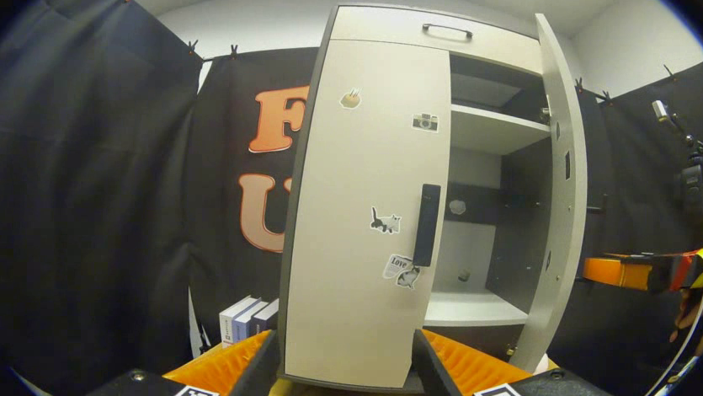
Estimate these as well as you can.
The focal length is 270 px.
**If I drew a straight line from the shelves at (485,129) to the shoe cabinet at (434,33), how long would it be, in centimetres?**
Approx. 27.6 cm.

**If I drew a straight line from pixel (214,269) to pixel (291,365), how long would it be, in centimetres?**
Approx. 71.7 cm.

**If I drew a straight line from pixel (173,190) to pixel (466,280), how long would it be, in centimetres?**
Approx. 115.7 cm.

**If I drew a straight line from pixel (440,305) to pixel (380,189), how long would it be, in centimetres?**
Approx. 33.4 cm.

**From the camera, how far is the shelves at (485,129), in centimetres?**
Approx. 54.7 cm.

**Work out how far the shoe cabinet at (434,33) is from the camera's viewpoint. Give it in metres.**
Approx. 0.476 m.

